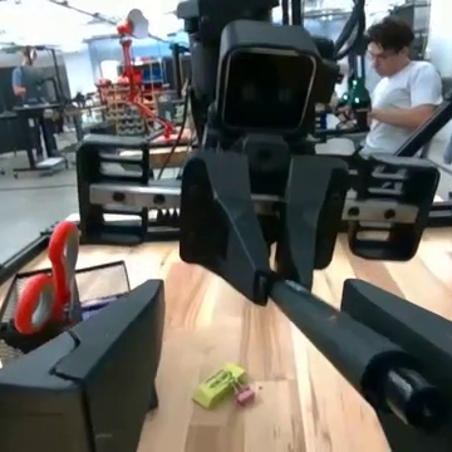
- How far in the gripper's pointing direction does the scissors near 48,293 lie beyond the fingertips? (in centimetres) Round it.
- 14 cm
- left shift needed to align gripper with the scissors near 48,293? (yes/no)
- yes
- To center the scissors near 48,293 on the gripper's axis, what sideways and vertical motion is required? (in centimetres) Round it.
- left 13 cm and down 8 cm
